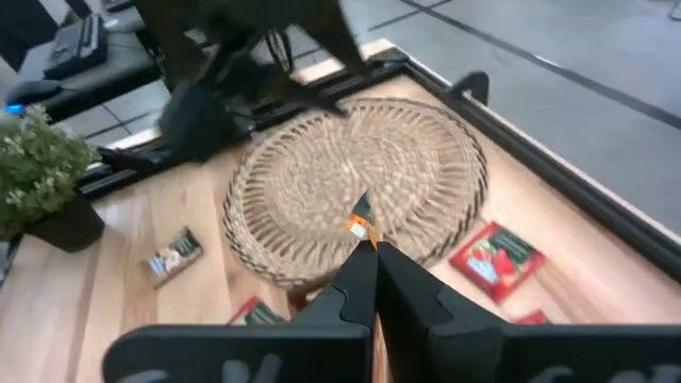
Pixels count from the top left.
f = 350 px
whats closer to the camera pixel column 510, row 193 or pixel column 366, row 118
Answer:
pixel column 510, row 193
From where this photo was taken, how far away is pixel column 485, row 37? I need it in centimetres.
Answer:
246.1 cm
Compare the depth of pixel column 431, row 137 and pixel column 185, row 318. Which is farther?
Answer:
pixel column 431, row 137
